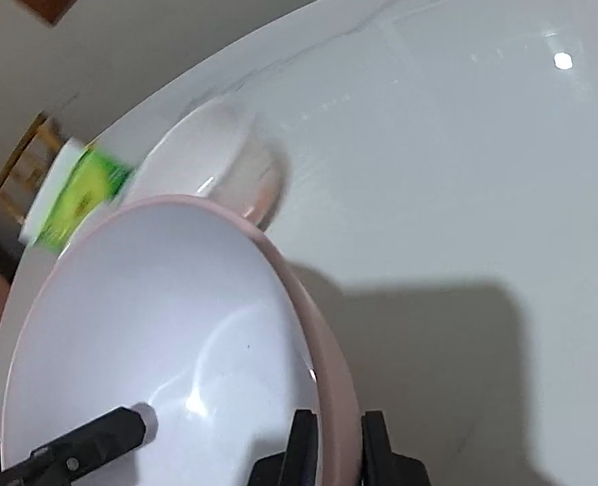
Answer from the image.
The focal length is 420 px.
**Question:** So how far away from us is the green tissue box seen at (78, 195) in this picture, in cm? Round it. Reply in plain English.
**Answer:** In camera coordinates, the green tissue box seen at (78, 195) has a depth of 45 cm.

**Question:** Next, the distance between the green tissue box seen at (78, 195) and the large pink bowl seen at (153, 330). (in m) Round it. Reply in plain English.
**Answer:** Between the green tissue box seen at (78, 195) and the large pink bowl seen at (153, 330), the distance is 0.36 m.

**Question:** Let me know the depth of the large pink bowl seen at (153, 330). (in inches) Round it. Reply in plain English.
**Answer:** The z-distance from the camera to the large pink bowl seen at (153, 330) is 7 in.

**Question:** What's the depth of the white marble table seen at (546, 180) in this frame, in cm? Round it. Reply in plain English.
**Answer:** The distance from the camera to the white marble table seen at (546, 180) is 18 cm.

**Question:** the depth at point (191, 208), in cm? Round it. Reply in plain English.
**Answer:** Point (191, 208) is at a depth of 13 cm.

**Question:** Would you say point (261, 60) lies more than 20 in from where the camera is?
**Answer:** no

